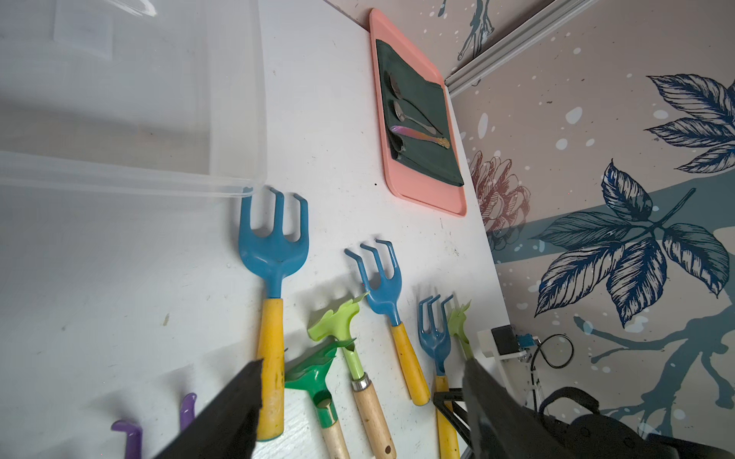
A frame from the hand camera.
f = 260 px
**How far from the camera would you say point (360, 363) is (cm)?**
The range from the camera to point (360, 363) is 28.7 cm.

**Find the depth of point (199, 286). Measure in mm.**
In this image, the depth of point (199, 286) is roughly 212 mm.

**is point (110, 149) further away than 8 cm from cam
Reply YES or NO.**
YES.

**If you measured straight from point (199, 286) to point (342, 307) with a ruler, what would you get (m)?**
In the real scene, point (199, 286) and point (342, 307) are separated by 0.134 m, point to point.

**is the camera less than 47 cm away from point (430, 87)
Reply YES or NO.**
NO.

